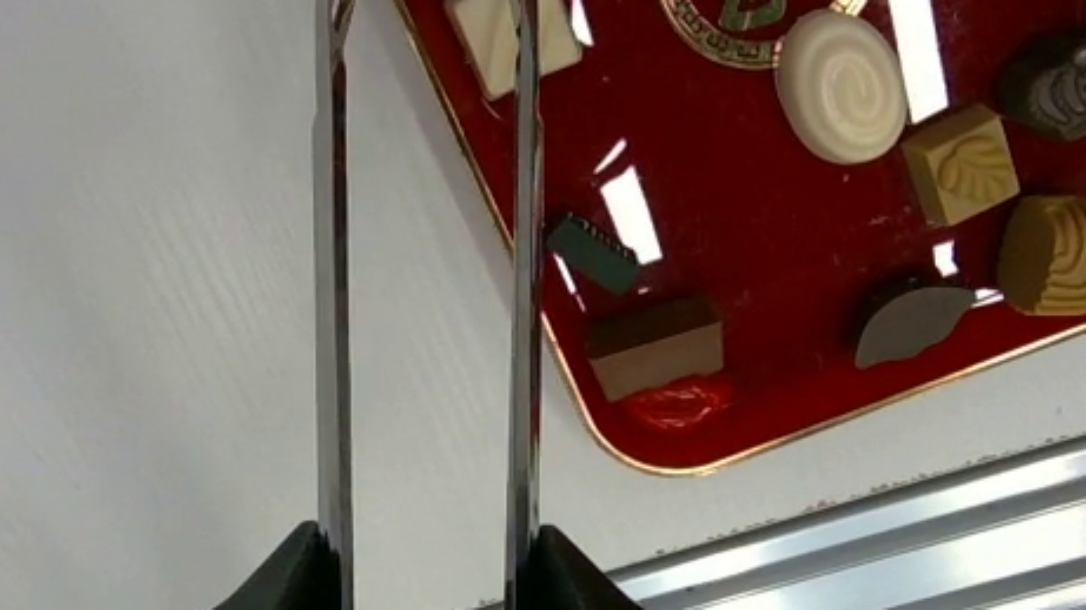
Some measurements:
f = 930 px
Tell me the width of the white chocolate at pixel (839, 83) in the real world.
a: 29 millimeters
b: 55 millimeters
a
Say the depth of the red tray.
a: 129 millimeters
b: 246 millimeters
b
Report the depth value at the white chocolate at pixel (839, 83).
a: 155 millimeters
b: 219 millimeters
b
